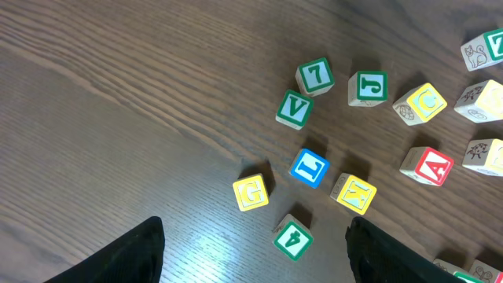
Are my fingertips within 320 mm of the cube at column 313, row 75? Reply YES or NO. YES
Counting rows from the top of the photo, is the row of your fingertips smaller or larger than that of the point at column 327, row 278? smaller
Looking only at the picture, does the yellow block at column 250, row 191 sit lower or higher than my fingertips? higher
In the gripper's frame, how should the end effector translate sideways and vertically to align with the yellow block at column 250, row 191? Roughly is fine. left 2 mm, then down 85 mm
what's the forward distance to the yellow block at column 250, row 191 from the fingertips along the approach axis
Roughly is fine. roughly 137 mm
